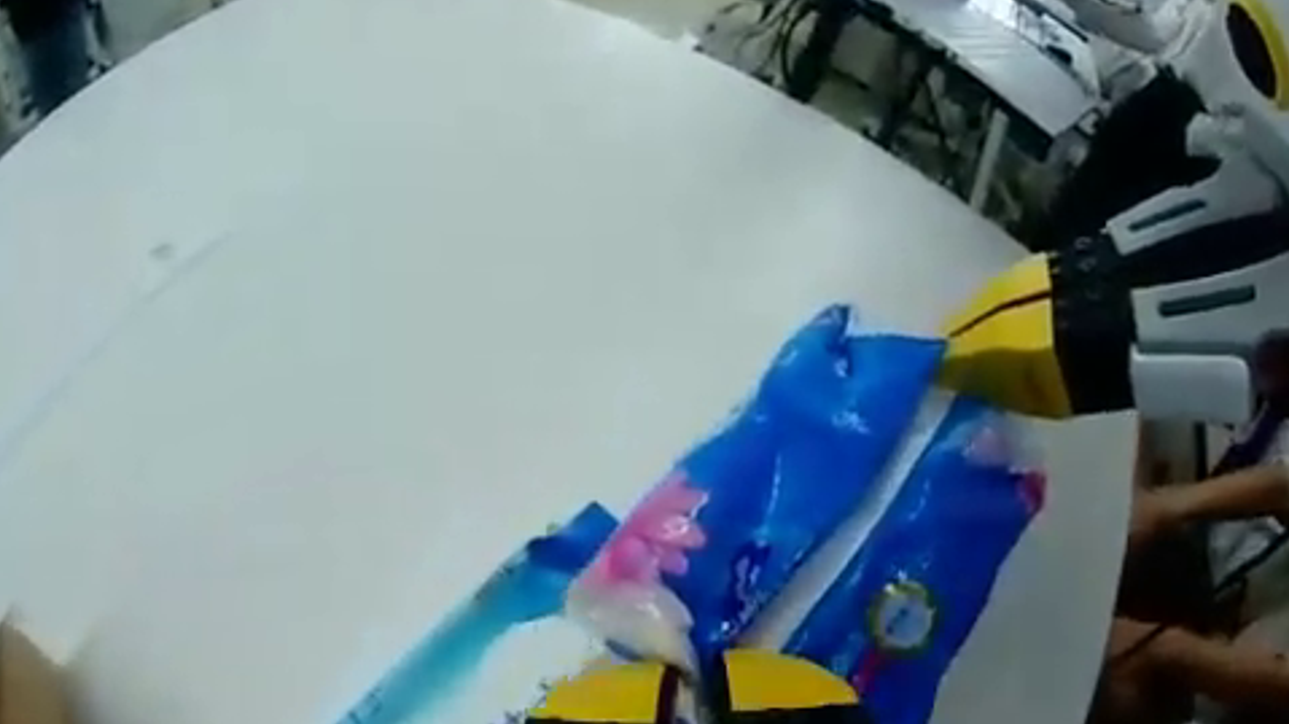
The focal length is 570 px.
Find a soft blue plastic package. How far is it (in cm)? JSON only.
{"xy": [738, 515], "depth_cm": 11.9}
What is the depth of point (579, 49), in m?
0.441
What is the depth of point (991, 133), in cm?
143.2
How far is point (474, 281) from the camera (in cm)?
27.5
